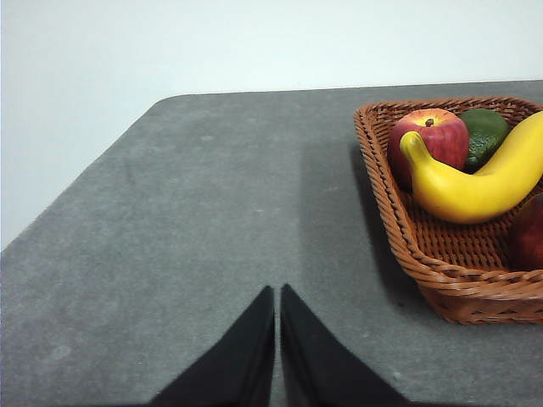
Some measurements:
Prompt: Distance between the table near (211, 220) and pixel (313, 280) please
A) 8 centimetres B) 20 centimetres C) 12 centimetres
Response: C

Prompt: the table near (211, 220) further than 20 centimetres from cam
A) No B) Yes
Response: B

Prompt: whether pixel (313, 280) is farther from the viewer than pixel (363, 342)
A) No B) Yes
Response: B

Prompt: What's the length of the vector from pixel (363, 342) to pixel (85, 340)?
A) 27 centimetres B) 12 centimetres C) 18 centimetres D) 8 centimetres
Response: C

